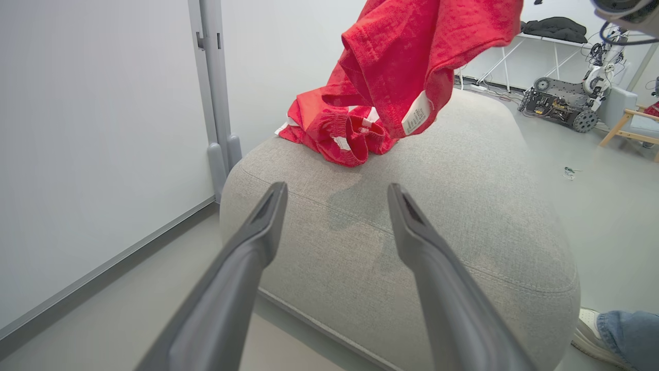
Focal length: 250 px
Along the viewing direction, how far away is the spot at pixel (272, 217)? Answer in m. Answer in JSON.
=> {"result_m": 0.083}
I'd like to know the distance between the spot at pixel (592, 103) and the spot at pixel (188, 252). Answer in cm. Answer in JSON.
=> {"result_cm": 331.0}
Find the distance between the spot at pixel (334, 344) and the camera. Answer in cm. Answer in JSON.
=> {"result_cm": 49.3}
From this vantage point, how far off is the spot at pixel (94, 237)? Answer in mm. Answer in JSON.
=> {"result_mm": 469}
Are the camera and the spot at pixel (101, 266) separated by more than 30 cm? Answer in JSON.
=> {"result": true}
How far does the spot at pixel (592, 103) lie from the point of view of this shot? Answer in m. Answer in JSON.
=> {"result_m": 2.205}
